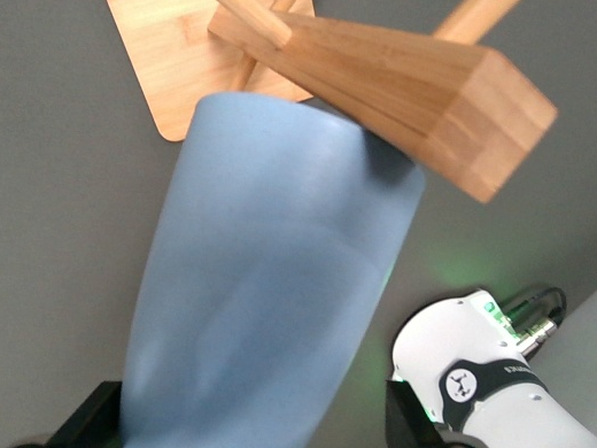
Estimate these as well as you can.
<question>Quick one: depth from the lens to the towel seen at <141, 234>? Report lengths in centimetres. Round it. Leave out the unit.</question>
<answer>not in frame</answer>
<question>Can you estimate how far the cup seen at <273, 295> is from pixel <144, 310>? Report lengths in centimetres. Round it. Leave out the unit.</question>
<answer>4</answer>
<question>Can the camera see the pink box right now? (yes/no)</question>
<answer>no</answer>
